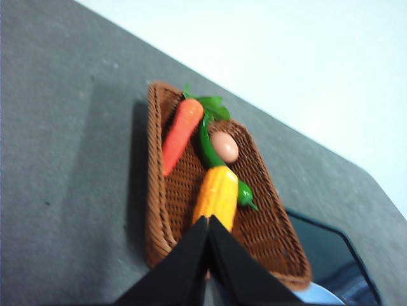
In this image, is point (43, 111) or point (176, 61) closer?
point (43, 111)

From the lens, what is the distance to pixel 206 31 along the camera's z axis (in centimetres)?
71.3

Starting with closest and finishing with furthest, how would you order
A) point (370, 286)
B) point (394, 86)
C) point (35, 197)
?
point (35, 197), point (370, 286), point (394, 86)

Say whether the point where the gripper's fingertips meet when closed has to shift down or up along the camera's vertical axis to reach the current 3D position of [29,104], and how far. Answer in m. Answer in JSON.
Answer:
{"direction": "up", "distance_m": 0.086}

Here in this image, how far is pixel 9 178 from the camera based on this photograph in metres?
0.258

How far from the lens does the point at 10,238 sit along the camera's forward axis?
225mm

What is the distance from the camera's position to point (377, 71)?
0.875m

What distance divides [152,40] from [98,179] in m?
0.492

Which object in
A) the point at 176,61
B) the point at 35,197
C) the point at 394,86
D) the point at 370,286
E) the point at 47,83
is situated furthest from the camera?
the point at 394,86

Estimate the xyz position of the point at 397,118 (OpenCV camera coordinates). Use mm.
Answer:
(655, -122, 1006)

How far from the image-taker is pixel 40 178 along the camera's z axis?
0.276m

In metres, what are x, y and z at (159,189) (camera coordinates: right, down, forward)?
(-0.045, 0.033, 0.267)

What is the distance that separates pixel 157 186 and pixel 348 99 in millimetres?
845

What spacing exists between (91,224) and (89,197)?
33mm

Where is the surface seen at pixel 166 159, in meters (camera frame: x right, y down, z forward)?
(-0.051, 0.007, 0.356)

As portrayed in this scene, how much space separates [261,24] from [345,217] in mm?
509

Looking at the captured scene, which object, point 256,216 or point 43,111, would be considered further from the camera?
point 256,216

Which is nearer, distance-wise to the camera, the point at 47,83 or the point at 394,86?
the point at 47,83

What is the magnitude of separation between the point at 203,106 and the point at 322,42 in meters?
0.514

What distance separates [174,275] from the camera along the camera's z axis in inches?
3.05

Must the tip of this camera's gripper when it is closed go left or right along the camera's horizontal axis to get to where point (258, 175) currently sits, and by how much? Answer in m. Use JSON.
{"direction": "right", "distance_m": 0.075}

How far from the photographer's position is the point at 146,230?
0.829ft

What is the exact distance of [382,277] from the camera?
57.3 cm

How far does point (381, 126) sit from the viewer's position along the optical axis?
102.2 centimetres

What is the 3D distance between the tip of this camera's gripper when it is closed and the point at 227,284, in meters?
0.048

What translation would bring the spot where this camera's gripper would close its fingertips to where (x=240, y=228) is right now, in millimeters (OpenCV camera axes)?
(41, 72, 263)

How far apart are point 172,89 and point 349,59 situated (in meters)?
0.625
